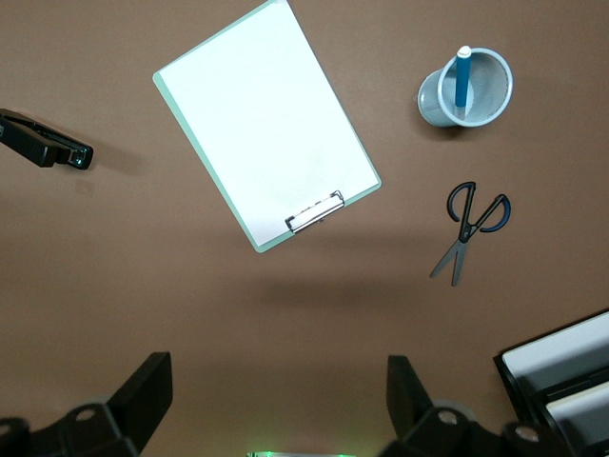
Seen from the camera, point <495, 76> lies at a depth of 45.2 cm.
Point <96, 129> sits 55.3 cm from the camera.
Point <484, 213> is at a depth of 55.8 cm.
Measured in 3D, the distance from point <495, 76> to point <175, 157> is 45.3 cm.
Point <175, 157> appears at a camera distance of 55.8 cm.
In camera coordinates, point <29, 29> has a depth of 52.9 cm.
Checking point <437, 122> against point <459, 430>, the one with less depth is point <459, 430>.
